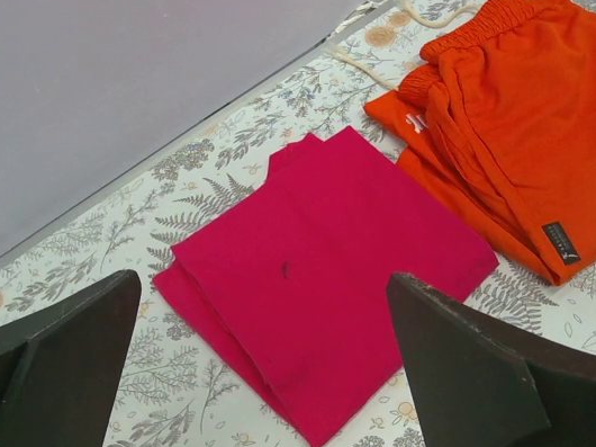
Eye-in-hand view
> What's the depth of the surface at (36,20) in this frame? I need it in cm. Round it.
37 cm
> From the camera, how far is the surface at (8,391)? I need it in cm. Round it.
7 cm
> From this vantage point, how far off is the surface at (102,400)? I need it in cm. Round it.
12 cm
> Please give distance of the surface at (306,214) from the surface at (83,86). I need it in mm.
263 mm
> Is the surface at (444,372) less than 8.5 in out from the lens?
yes
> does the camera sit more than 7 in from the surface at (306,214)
yes
